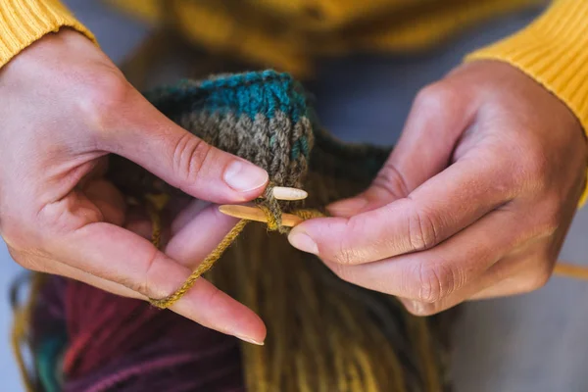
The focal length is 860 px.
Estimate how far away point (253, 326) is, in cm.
34.7
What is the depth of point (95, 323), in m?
0.430
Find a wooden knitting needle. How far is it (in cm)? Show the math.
Pixel: (256, 215)
Endpoints: (219, 208), (301, 221)
Size in the image = √((301 - 219)² + (221 - 208)²) = 83 px
Physical size ≈ 3.3 cm
Distance = focal length · physical size / size in the image = 860 · 3.3 / 83 = 34.2 cm
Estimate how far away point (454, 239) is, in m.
0.357
